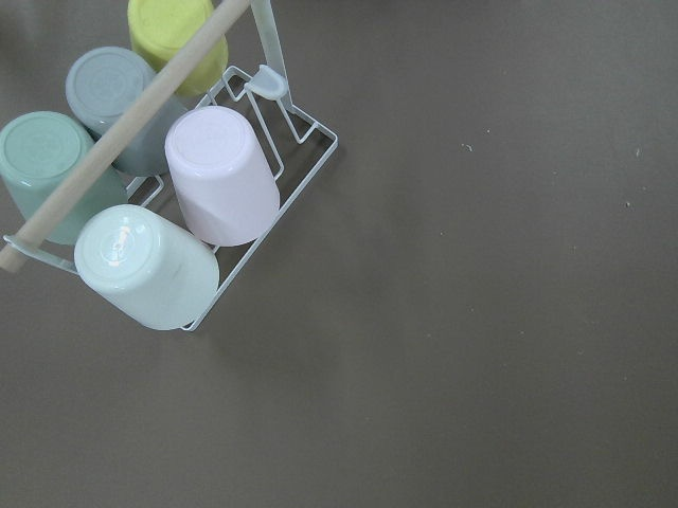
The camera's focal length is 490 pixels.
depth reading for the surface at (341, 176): 47.7cm
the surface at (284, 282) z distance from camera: 45.6cm
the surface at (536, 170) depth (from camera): 47.9cm
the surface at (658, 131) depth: 48.9cm
